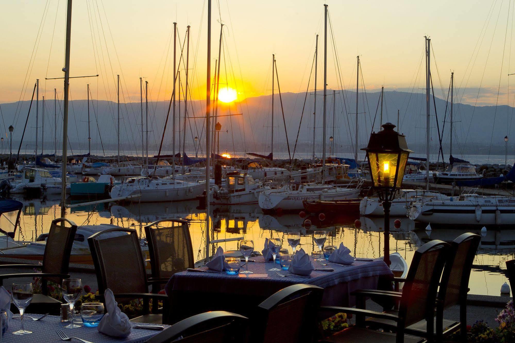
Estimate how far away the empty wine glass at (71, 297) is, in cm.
335.7
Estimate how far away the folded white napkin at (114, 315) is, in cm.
282.8
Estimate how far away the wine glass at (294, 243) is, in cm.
543.8
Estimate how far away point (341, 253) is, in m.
5.133
